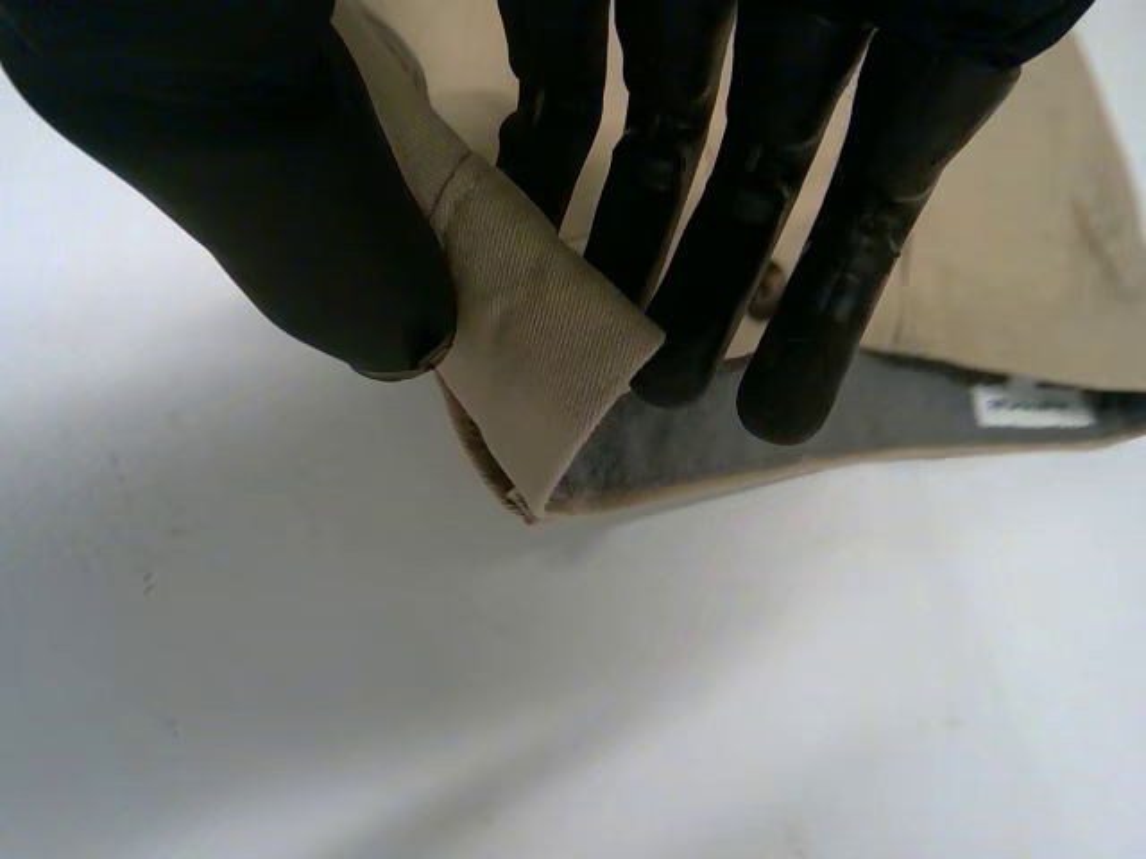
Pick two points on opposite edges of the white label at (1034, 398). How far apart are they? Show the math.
True size ~ 2.0 cm
Edges: (1034, 382), (1034, 428)
Apparent size = 428 - 382 = 46 px
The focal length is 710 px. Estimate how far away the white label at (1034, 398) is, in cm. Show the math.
Depth = focal length * true size / apparent size = 710 * 2.0 / 46 = 30.9 cm
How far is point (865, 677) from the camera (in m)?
0.230
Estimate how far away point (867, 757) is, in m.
0.224
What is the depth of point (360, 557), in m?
0.187
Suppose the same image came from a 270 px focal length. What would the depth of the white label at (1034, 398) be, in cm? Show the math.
Depth = focal length * true size / apparent size = 270 * 2.0 / 46 = 11.7 cm
